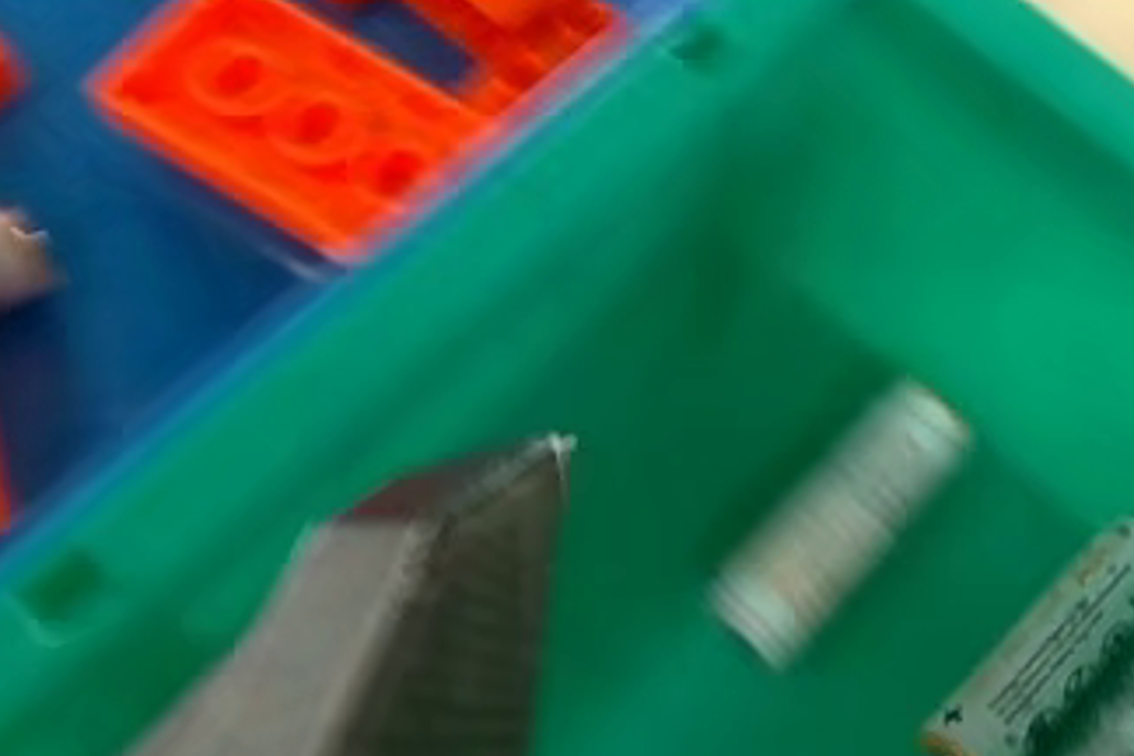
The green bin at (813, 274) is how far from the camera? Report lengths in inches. 8.8 in.
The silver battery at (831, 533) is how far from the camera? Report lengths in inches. 8.3 in.
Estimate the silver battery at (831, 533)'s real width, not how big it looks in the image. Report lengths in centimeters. 1.7 cm.
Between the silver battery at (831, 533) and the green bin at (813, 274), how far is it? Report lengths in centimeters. 4.2 cm.
